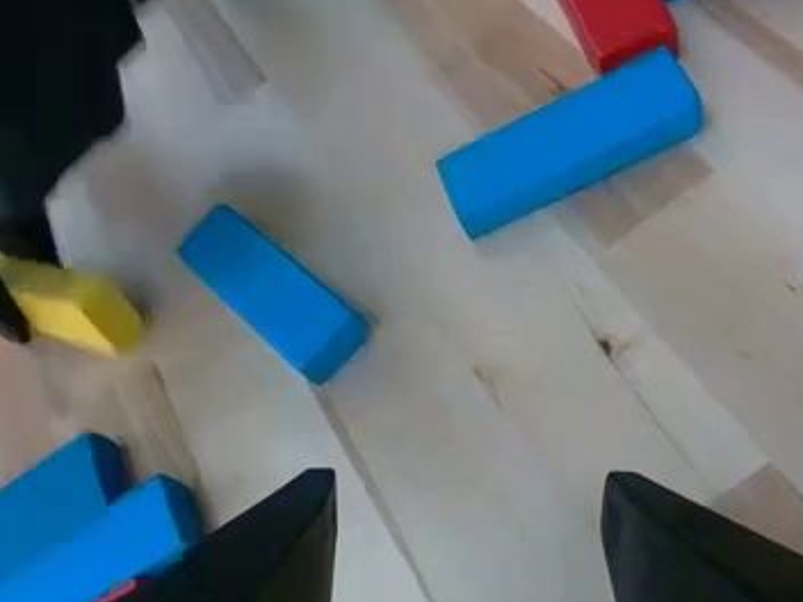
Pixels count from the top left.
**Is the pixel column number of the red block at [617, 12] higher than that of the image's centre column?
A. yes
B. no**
A.

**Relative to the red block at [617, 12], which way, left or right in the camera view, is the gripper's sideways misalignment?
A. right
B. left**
B.

